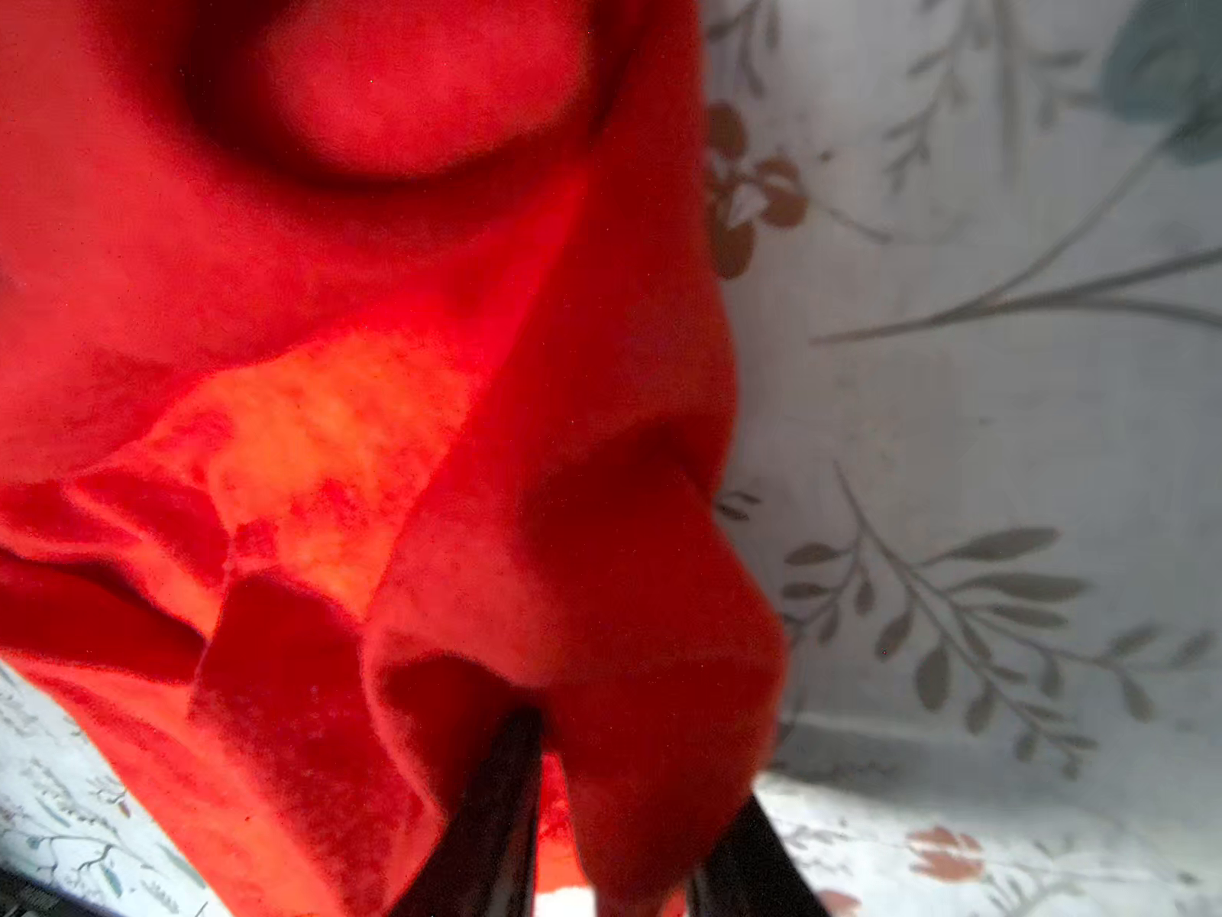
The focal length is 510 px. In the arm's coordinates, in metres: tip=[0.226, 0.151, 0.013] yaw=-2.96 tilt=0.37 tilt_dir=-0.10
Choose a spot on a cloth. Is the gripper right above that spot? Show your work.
Cloth: at (318, 364)
Where the gripper would land: (619, 711)
Gap right in the image ≈ -0.041 m
Gap up in the image ≈ 0.064 m
Image right, in the arm's axes = (cos(yaw), sin(yaw)) = (cos(-2.96), sin(-2.96)) = (-0.984, -0.181)
Image up, in the arm's axes = (-sin(yaw), cos(yaw)) = (0.181, -0.984)
Move = gap right × image right + gap up × image up = -0.041 × (-0.984, -0.181) + 0.064 × (0.181, -0.984) = (0.052, -0.056) m
Goal = tip + move = (0.226, 0.151) + (0.052, -0.056) = (0.278, 0.095) m
Length of the move = √(0.052² + (-0.056)²) = 0.076 m
Lined up (within 0.02 m)? 0.076 ≥ 0.02, so no
